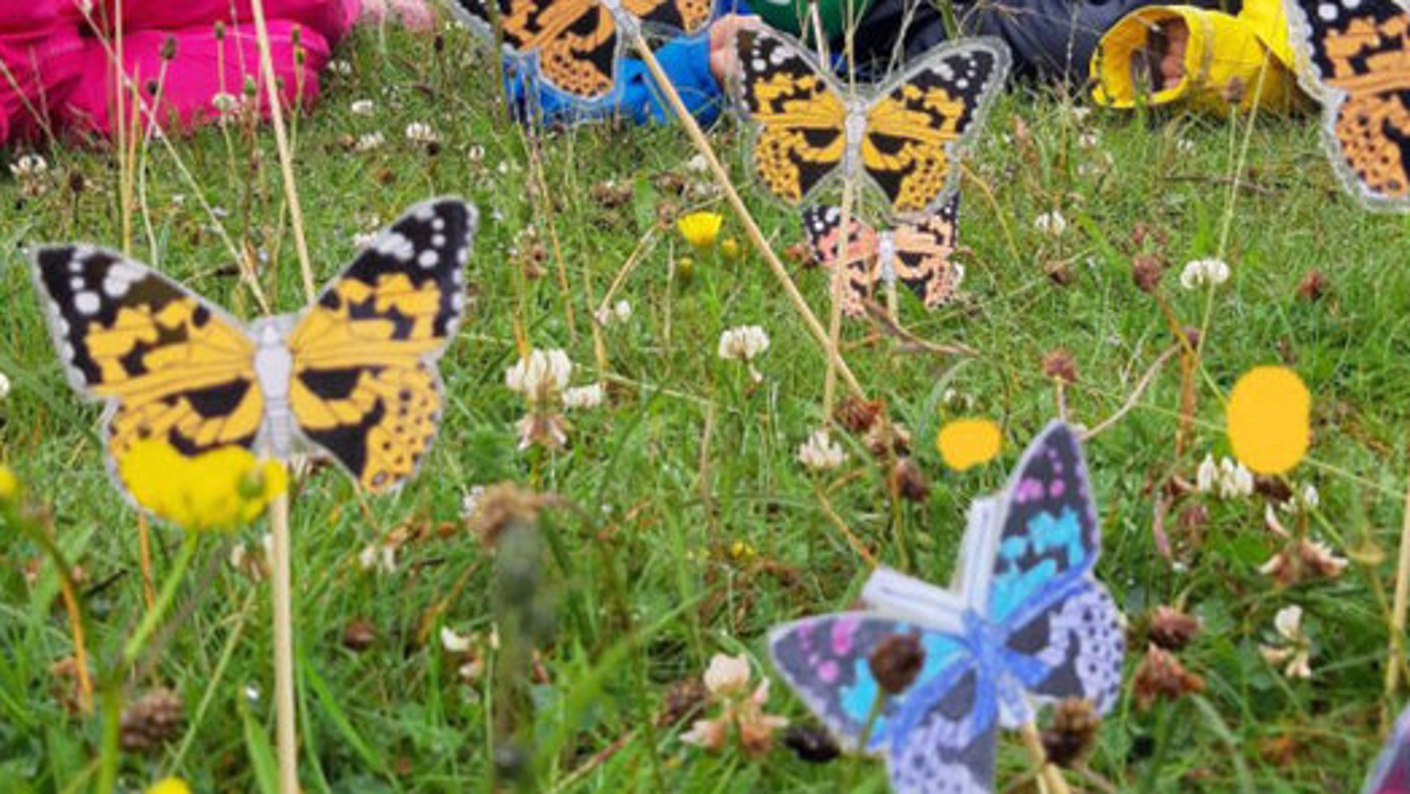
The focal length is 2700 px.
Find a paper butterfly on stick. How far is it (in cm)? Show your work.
Position in the image: (278, 356)
Endpoints: (63, 356), (456, 329)
Size in pixels = √((456 − 63)² + (356 − 329)²) = 394 px
True size ≈ 10.5 cm
Distance = focal length × true size / size in pixels = 2700 × 10.5 / 394 = 72.0 cm
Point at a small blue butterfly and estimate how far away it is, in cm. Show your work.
Position in the image: (972, 639)
Endpoints: (865, 752), (1091, 488)
Size in pixels = √((1091 − 865)² + (752 − 488)²) = 348 px
True size ≈ 8.5 cm
Distance = focal length × true size / size in pixels = 2700 × 8.5 / 348 = 65.9 cm
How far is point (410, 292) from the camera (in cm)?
71.4
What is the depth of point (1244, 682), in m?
0.837
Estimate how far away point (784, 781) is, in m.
0.794
